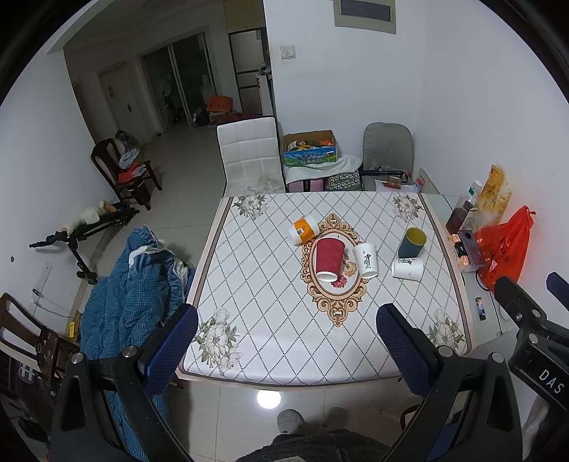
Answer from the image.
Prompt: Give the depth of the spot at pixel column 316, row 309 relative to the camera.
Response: 59.0 centimetres

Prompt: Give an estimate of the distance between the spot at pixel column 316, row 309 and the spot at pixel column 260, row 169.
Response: 117.6 centimetres

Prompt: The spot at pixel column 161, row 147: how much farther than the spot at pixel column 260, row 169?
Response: 193.2 centimetres

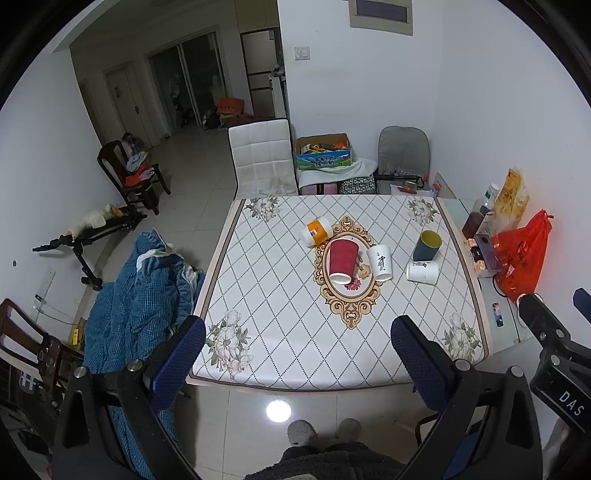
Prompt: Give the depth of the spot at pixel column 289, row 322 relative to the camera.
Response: 59.5 centimetres

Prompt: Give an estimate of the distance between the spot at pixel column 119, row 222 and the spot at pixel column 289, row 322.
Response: 222.1 centimetres

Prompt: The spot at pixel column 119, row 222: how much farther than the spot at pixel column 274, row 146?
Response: 40.5 centimetres

